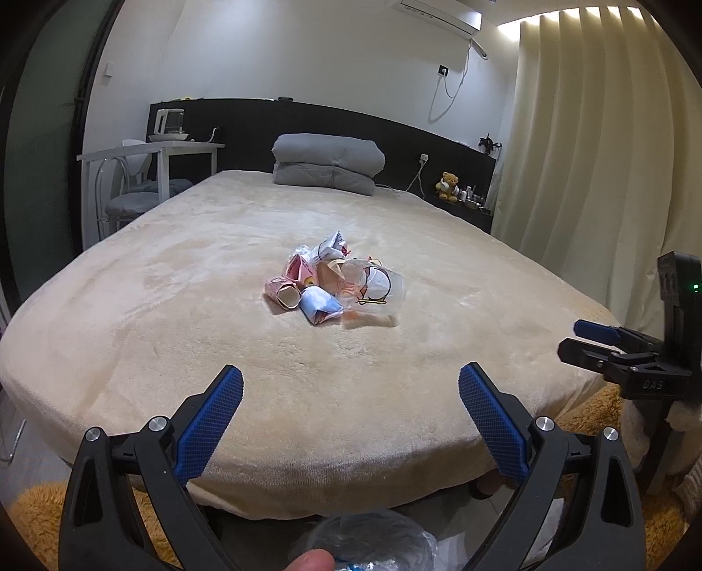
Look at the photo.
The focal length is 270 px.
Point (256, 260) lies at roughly 43.6 cm from the camera.
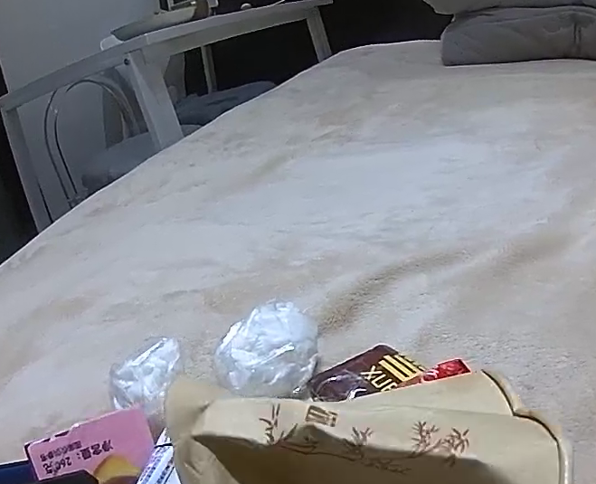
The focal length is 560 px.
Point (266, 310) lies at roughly 30.2 cm from the camera.
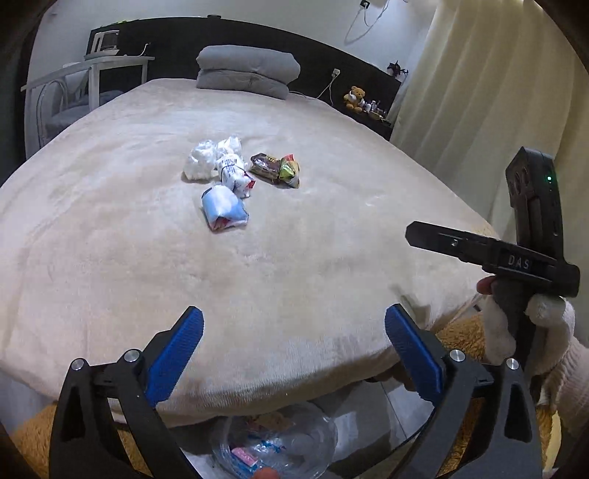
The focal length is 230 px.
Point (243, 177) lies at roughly 27.3 cm from the camera.
